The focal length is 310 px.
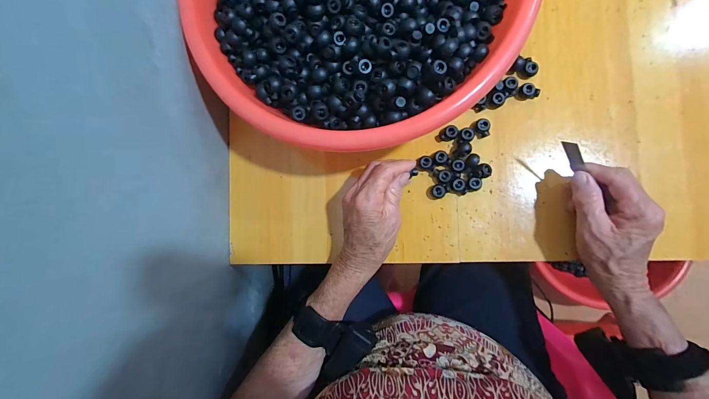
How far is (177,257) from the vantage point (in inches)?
12.27

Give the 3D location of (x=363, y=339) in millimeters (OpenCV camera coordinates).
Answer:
(9, 153, 338)

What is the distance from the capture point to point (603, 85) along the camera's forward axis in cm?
36.8

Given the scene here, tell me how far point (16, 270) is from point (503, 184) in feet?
1.400

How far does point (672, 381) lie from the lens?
0.922 feet

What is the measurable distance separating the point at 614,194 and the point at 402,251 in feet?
0.734

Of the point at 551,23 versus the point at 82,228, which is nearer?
the point at 82,228

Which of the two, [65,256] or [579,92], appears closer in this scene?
[65,256]

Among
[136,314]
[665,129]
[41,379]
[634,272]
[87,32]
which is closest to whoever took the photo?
[41,379]

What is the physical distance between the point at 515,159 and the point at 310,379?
355 mm

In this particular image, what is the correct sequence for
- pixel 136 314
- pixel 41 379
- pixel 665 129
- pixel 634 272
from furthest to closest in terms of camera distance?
pixel 665 129 > pixel 634 272 > pixel 136 314 > pixel 41 379

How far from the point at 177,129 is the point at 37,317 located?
0.193 meters

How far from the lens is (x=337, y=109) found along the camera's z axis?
31.8 centimetres

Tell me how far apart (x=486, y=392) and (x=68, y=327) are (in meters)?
0.341

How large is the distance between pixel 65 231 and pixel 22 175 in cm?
4.2

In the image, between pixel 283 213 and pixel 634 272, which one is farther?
pixel 283 213

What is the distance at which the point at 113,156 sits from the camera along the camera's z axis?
0.780ft

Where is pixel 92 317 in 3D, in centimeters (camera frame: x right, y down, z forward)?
(-18.8, 8.5, 22.3)

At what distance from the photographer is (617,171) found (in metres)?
0.305

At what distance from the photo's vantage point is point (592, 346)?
0.352m

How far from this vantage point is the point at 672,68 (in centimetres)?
35.6

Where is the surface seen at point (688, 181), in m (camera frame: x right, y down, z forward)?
(0.375, -0.020, 0.348)

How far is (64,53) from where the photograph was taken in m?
0.210
